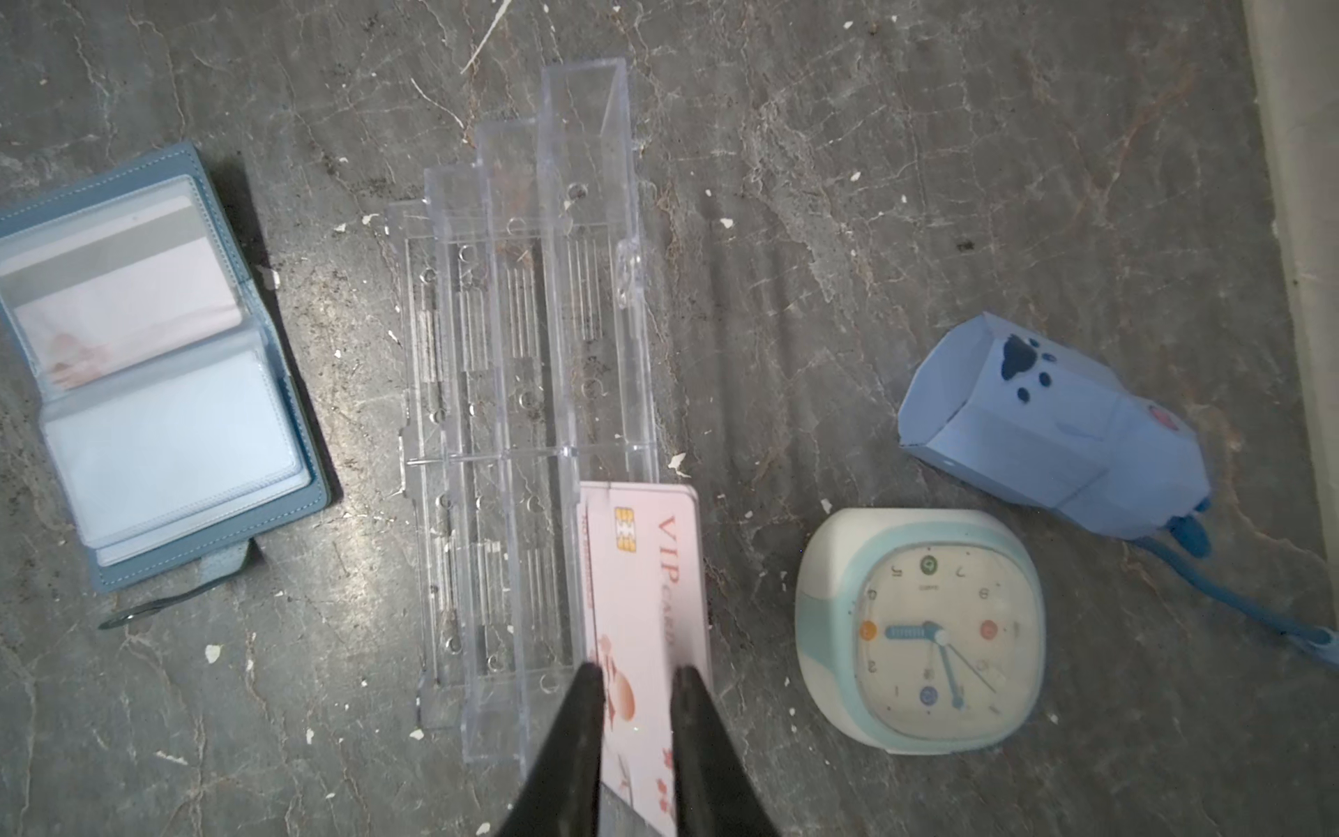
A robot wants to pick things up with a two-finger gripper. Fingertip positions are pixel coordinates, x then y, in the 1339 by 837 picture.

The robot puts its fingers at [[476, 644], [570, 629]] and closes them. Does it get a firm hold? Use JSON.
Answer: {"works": true}

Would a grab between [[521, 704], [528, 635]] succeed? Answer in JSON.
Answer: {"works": false, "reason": "too_narrow"}

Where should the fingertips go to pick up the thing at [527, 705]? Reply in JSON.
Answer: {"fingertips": [[497, 670], [553, 662]]}

